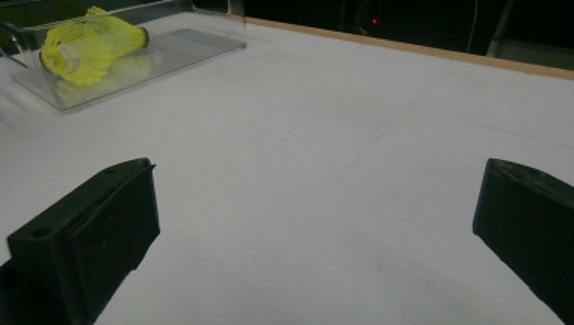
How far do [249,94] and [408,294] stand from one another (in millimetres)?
240

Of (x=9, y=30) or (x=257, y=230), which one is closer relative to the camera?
(x=257, y=230)

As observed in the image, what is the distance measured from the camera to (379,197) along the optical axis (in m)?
0.210

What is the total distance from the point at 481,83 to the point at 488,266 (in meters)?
0.247

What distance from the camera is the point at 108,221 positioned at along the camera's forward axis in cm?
6.7

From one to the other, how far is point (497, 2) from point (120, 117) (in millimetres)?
1614

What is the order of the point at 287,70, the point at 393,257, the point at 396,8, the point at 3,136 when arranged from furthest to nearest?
the point at 396,8, the point at 287,70, the point at 3,136, the point at 393,257

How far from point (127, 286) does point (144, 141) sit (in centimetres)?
13.7

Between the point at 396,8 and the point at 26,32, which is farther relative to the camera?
the point at 396,8

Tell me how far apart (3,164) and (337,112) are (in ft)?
0.894

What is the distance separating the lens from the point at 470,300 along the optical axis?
15.3 cm

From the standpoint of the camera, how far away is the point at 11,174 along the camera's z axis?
234 mm

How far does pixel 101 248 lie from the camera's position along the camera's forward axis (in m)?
0.065

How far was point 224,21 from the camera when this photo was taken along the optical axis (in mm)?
405

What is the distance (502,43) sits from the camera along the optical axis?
1.444 m

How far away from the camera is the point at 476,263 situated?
16.9cm

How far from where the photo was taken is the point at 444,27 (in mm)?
1572

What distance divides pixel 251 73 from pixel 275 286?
0.904 feet

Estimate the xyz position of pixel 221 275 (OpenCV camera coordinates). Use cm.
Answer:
(-3.3, 5.8, 16.5)

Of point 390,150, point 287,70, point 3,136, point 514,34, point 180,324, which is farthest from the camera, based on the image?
point 514,34

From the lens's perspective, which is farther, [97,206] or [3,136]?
[3,136]

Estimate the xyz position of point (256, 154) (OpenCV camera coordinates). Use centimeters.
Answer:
(-2.4, -0.6, 24.8)

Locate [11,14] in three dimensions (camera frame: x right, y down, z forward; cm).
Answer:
(-29.6, -15.9, 34.4)
